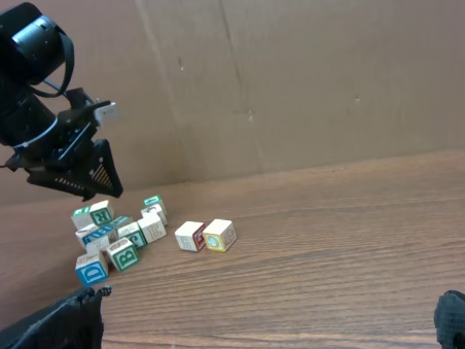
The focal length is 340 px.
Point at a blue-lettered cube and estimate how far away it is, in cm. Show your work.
Position in the image: (91, 263)
Edges: (86, 253), (96, 283)
Apparent size = sqrt((96 - 86)^2 + (283 - 253)^2) = 32 px
Actual size ≈ 4.1 cm
Distance = focal length * actual size / apparent size = 340 * 4.1 / 32 = 43.6 cm
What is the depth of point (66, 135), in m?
0.39
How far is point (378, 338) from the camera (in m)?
0.28
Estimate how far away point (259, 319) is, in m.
0.33
